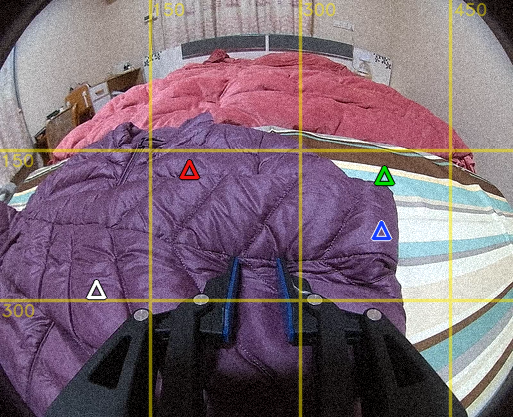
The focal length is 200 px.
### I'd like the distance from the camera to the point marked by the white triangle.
0.091 meters.

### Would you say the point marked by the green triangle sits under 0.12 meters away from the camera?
No.

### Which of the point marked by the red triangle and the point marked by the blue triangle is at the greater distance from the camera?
The point marked by the red triangle.

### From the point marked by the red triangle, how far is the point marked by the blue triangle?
0.165 meters.

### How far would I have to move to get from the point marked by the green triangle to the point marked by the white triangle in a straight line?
0.305 meters.

